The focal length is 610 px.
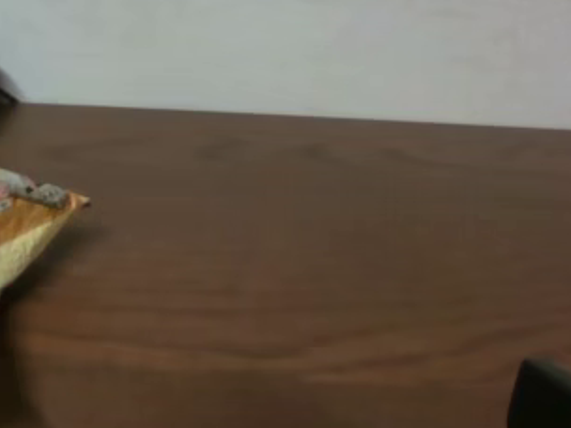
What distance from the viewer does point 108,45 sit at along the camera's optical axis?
55.8 centimetres

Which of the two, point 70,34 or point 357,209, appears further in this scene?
point 70,34

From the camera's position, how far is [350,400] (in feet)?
1.030

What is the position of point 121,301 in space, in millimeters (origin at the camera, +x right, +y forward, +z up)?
(-97, 352, -52)

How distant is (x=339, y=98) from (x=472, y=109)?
132 mm

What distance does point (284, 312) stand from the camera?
0.364 meters

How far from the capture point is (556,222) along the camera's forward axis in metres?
0.490

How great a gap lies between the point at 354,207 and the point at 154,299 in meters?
0.183

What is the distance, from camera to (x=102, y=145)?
1.689 feet

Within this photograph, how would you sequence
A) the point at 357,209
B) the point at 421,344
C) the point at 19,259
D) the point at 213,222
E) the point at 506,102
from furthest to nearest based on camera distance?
the point at 506,102 > the point at 357,209 > the point at 213,222 > the point at 421,344 > the point at 19,259

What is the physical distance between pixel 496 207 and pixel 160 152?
0.272m

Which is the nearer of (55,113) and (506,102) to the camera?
(55,113)

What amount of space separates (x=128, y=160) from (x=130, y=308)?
187 millimetres

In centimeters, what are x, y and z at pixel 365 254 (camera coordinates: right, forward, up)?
(5.1, 42.3, -2.7)

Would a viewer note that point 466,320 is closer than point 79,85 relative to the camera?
Yes

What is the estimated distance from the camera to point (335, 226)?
0.448 metres

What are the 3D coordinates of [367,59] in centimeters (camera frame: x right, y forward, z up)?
(7.5, 59.2, 14.7)

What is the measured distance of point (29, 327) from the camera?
32.3 centimetres

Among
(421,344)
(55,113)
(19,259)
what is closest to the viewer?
(19,259)

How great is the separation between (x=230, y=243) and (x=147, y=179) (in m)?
0.105

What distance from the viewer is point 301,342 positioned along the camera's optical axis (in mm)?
344

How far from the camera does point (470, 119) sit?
2.084 ft

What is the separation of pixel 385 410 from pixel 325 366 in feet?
0.121
